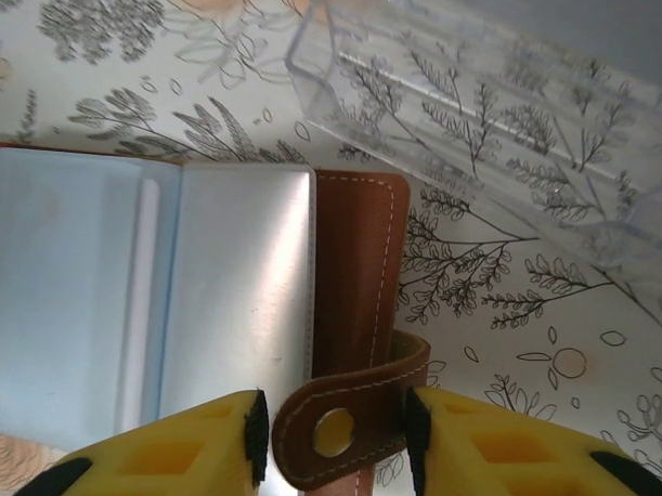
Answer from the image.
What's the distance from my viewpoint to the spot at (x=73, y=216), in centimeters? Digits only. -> 13.5
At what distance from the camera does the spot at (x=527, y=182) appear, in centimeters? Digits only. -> 12.4
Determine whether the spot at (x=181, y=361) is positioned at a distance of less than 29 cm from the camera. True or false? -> True.
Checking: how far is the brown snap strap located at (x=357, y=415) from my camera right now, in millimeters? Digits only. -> 87
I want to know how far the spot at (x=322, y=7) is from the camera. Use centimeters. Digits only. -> 13.4
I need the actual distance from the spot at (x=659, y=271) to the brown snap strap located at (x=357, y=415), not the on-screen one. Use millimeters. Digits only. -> 97
